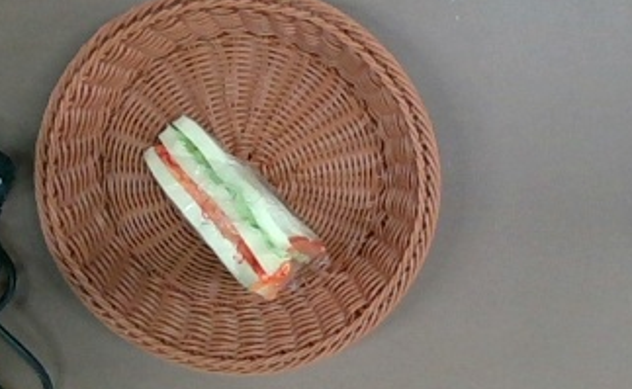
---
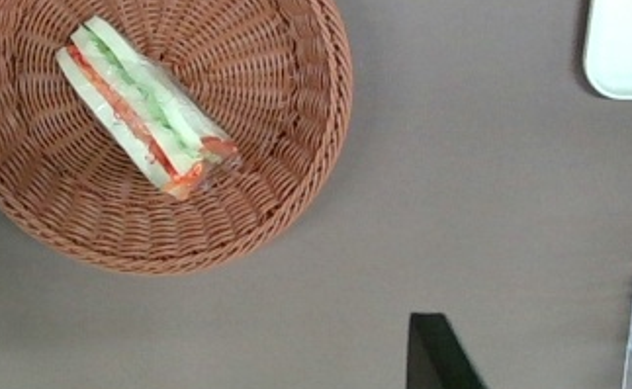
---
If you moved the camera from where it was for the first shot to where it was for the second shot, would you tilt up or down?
down
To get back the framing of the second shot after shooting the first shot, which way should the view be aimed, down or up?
down
